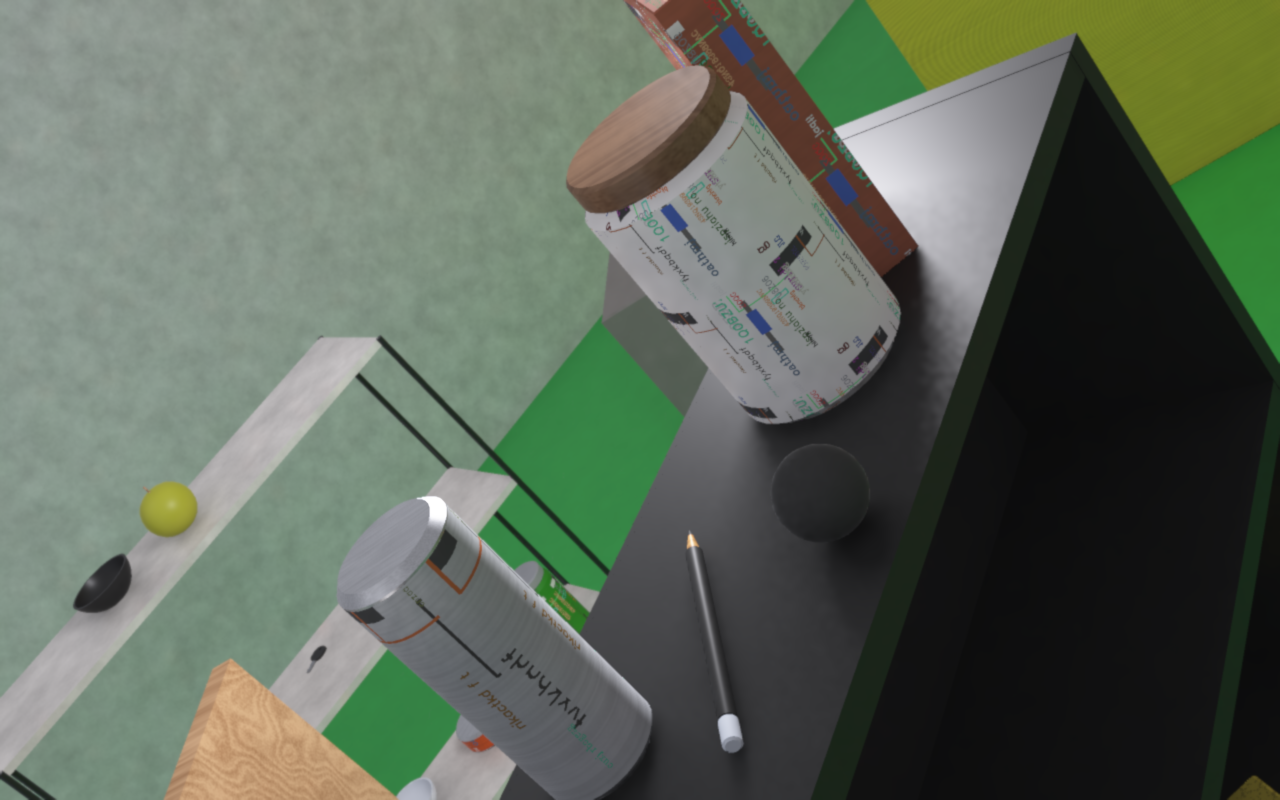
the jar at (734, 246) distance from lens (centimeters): 65.1
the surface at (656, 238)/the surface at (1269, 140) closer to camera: surface at (656, 238)
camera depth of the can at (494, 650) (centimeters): 56.4
